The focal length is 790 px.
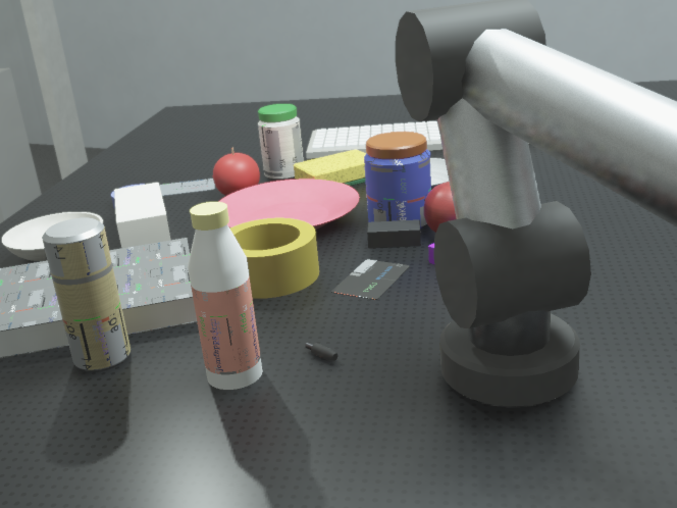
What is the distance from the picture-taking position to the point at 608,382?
25.35 inches

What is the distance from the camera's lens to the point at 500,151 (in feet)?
1.968

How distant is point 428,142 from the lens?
126.3cm

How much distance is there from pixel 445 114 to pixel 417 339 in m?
0.218

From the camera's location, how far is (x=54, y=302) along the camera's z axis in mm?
799

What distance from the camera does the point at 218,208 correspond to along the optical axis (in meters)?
0.636

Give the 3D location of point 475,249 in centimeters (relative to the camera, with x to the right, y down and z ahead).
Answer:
(10.1, -0.3, 58.4)

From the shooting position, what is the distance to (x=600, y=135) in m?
0.493

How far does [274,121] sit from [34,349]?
20.44 inches

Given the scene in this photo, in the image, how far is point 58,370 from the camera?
2.401 feet

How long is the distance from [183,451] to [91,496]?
0.074 m

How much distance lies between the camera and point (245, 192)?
1.093 meters

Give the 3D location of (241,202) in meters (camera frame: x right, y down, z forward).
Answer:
(-0.132, -0.070, 1.075)

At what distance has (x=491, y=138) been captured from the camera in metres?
0.600

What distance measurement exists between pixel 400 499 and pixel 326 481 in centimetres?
5.5

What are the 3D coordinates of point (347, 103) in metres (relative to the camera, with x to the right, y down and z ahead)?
(0.018, -0.307, 1.618)

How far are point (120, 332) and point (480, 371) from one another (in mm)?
328
